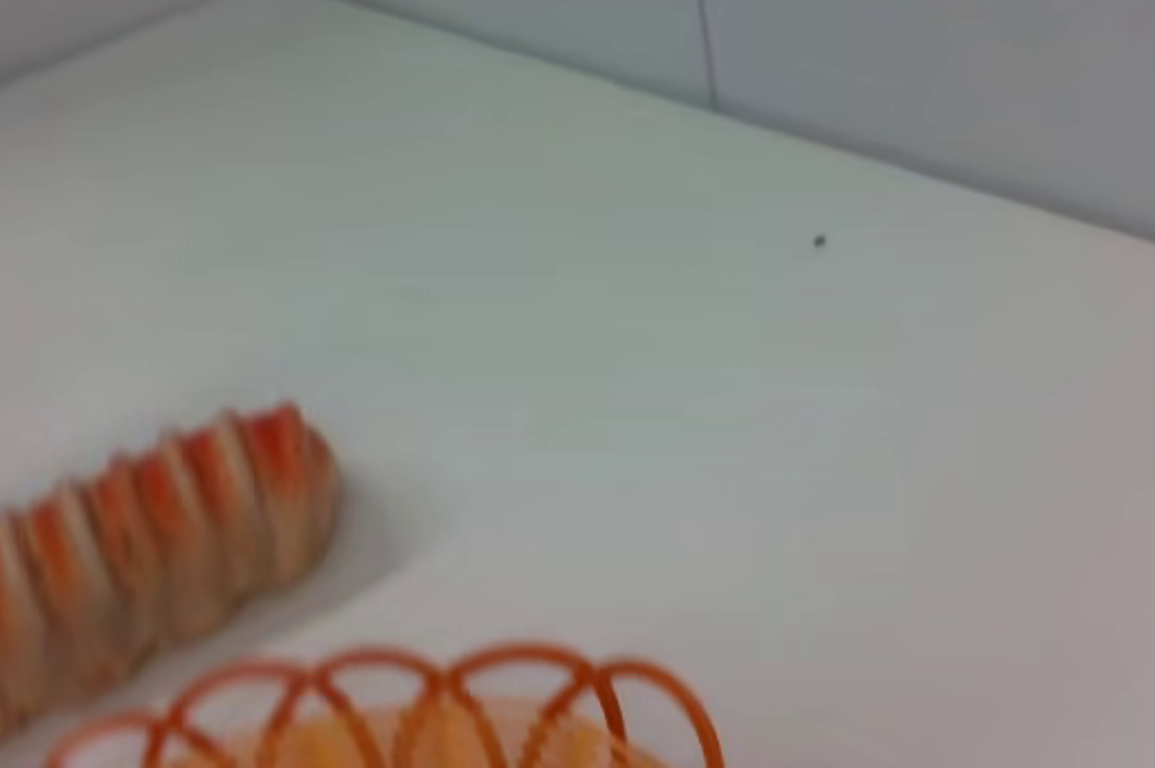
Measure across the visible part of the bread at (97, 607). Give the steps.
True size ≈ 5.3 cm
Edge pixels: (42, 499), (131, 673)
Apparent size = √((131 − 42)² + (673 − 499)²) = 195 px
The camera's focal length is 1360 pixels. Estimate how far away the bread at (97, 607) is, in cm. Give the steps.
Depth = focal length × true size / apparent size = 1360 × 5.3 / 195 = 37.0 cm
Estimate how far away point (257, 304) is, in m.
0.53
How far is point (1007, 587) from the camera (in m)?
0.33
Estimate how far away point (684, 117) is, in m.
0.59
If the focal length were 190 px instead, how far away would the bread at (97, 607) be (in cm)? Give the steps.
Depth = focal length × true size / apparent size = 190 × 5.3 / 195 = 5.2 cm
